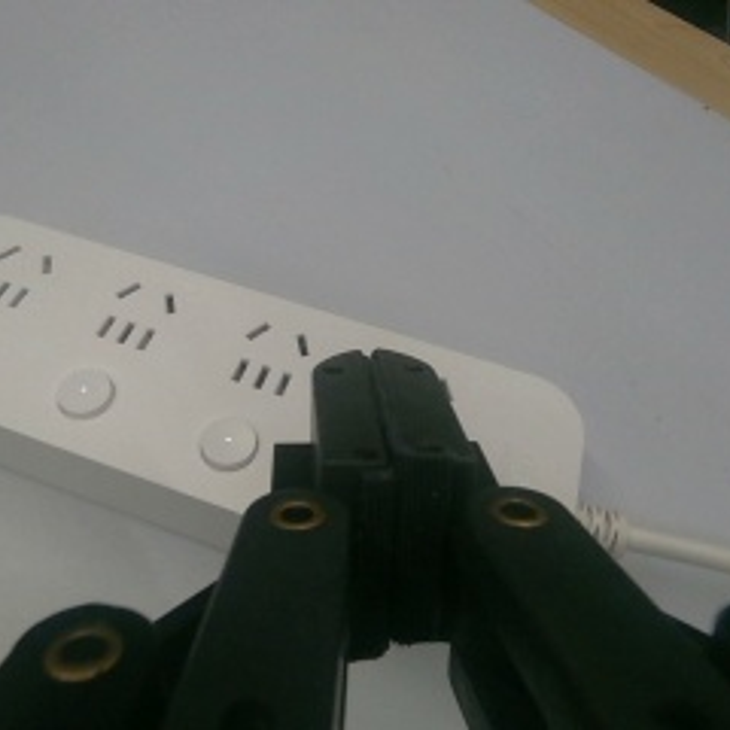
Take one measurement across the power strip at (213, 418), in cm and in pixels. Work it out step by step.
Physical size ≈ 7.2 cm
Edges: (180, 531), (252, 292)
Size in pixels = √((252 - 180)² + (531 - 292)²) = 250 px
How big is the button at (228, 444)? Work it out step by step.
Physical size ≈ 1.4 cm
Edges: (202, 444), (257, 444)
Size in pixels = 257 - 202 = 55 px
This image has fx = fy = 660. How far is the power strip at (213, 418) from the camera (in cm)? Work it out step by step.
Distance = focal length · physical size / size in pixels = 660 · 7.2 / 250 = 19.0 cm
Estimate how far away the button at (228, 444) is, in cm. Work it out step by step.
Distance = focal length · physical size / size in pixels = 660 · 1.4 / 55 = 16.8 cm
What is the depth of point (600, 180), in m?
0.279
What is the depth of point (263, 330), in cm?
19.1
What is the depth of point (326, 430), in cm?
8.5
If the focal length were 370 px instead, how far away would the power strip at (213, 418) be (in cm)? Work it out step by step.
Distance = focal length · physical size / size in pixels = 370 · 7.2 / 250 = 10.7 cm
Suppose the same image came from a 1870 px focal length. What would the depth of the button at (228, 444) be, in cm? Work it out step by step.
Distance = focal length · physical size / size in pixels = 1870 · 1.4 / 55 = 47.6 cm
